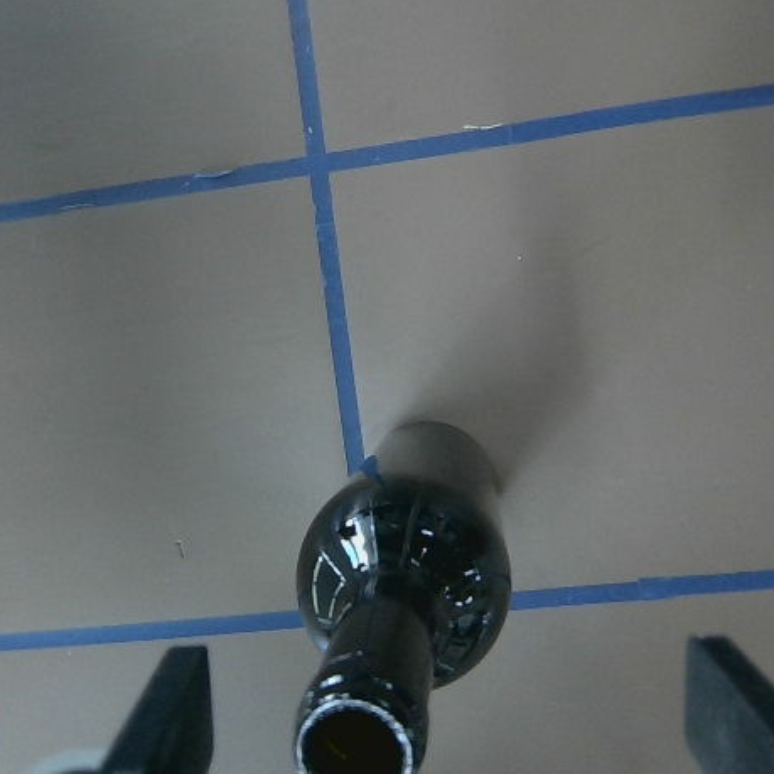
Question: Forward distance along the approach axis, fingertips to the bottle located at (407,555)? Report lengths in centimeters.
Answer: ~7.5 centimeters

